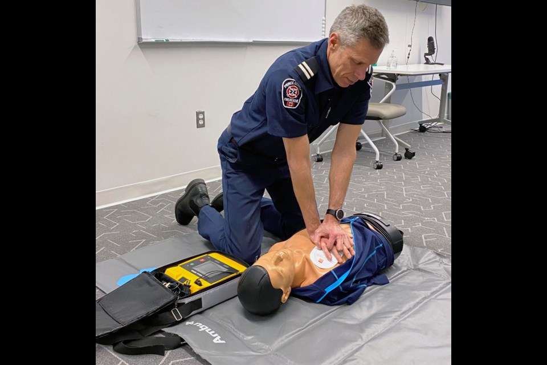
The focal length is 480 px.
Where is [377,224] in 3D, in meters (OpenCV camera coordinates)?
(0.44, 0.18, 2.03)

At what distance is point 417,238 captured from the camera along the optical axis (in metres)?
2.50

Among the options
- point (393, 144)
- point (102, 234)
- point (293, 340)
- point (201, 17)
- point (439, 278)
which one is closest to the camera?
point (293, 340)

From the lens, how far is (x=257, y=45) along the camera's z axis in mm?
3715

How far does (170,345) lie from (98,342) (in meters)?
0.23

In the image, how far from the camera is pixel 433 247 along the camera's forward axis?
2395 mm

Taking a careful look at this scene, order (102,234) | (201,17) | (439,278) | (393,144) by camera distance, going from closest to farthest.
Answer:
(439,278)
(102,234)
(201,17)
(393,144)

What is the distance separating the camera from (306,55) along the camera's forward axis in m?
1.85

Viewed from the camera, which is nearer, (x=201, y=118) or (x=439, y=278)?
(x=439, y=278)

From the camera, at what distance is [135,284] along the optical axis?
1.80 m

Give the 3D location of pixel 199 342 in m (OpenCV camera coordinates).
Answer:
(-0.24, 0.53, 1.59)

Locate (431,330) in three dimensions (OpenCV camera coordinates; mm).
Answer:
(541, 508, 1660)

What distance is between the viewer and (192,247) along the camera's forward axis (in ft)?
7.83

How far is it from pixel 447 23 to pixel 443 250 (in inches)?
169

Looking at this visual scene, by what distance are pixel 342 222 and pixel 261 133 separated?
0.51m

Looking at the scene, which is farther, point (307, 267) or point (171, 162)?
point (171, 162)

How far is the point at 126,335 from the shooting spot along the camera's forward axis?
161cm

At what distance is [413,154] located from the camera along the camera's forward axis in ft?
13.9

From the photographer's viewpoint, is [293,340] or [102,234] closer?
[293,340]

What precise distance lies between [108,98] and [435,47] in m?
4.16

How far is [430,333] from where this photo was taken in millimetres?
1644

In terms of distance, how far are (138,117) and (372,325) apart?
2082 millimetres

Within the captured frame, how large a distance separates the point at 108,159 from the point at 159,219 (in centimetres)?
56
